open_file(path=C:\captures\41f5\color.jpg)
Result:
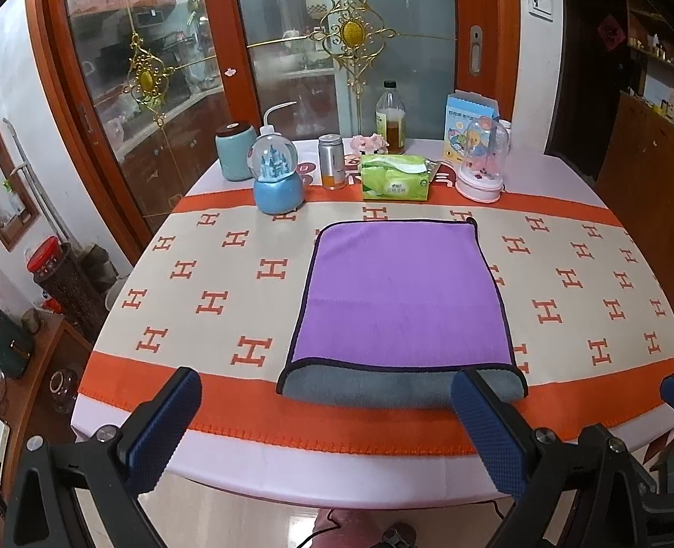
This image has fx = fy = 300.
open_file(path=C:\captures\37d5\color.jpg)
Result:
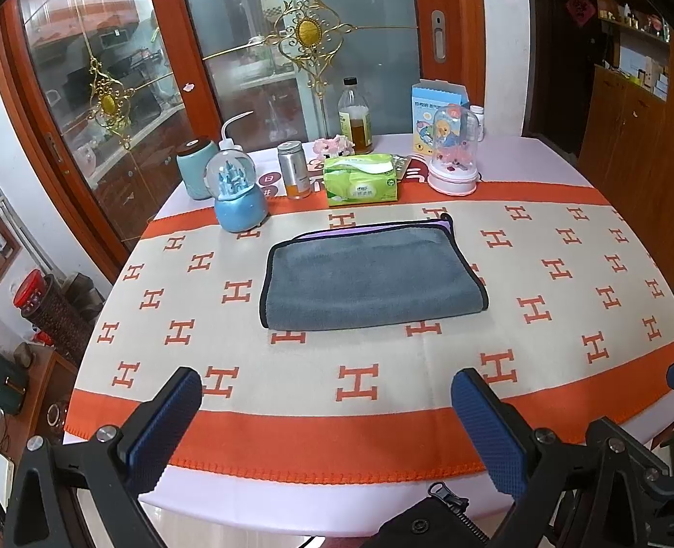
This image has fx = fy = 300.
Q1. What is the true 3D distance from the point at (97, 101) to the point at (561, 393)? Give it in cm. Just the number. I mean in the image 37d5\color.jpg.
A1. 138.3

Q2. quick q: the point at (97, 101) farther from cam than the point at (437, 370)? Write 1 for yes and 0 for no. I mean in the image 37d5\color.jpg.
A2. 1

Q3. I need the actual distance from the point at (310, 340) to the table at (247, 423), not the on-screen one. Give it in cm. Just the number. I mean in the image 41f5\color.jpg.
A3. 13.3

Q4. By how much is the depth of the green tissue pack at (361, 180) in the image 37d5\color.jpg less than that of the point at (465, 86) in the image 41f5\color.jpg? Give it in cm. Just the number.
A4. 18.5

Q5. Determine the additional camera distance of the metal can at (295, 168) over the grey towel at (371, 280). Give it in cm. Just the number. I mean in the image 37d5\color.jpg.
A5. 14.2

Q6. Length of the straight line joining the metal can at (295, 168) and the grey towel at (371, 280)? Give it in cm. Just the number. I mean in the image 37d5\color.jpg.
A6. 28.9

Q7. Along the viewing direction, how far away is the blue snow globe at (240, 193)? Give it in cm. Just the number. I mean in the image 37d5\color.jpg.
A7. 50.7

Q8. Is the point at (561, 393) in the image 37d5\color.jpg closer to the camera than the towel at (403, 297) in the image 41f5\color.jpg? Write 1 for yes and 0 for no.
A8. 1

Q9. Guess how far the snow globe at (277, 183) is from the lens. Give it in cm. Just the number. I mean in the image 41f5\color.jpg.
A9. 53.4

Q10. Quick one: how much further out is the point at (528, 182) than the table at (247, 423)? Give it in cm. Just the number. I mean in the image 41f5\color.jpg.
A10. 33.7

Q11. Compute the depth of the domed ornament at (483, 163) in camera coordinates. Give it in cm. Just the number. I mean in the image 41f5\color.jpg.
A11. 53.6

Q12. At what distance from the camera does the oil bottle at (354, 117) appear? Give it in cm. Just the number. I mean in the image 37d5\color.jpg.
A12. 64.2

